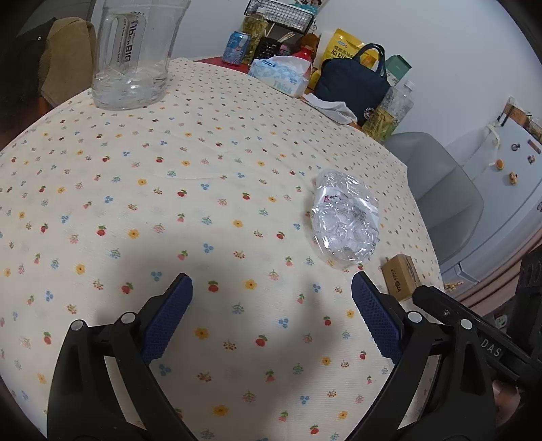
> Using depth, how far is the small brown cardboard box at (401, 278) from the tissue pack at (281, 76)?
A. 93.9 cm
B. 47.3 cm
B
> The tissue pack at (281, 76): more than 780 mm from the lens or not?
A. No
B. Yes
A
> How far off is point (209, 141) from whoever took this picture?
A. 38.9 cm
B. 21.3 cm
B
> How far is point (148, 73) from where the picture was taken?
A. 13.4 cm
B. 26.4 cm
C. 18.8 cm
C
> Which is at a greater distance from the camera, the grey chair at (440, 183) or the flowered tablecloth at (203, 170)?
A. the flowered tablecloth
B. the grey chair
B
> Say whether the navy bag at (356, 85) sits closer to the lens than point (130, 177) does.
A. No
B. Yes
A
